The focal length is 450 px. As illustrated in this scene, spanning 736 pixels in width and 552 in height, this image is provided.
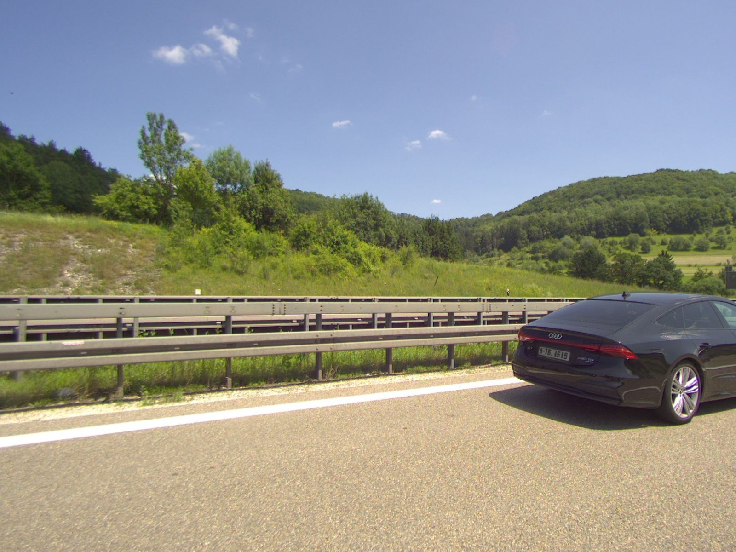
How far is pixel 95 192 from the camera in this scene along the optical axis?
49.5 m

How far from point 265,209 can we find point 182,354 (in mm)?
45531

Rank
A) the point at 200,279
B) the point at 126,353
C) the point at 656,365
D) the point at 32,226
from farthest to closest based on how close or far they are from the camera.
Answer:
the point at 32,226 → the point at 200,279 → the point at 126,353 → the point at 656,365

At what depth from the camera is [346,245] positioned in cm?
3649

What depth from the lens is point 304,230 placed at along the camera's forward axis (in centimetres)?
3679

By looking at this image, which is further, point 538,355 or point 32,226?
point 32,226

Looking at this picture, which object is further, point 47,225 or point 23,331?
point 47,225

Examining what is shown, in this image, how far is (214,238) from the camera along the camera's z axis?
32.5 meters

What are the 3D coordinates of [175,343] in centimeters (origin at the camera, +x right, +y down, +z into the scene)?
(-247, 84, 603)

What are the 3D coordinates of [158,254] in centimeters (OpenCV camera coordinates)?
(-1348, -134, 3045)

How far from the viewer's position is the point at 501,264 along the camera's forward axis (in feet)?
142

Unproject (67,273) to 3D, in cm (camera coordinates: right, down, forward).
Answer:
(-1661, -16, 2650)

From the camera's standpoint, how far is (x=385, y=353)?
798cm

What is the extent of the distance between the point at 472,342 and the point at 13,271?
25.9 metres

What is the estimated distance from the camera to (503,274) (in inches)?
1606

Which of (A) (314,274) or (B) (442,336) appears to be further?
(A) (314,274)

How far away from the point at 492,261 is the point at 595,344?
4356 centimetres

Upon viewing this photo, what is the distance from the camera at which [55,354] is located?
18.0 feet

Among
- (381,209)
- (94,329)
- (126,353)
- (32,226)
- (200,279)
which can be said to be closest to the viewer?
(126,353)

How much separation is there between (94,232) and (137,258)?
482 cm

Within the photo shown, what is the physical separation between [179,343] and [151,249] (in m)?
28.3

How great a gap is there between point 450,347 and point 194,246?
26.1 meters

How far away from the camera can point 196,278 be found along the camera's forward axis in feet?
93.4
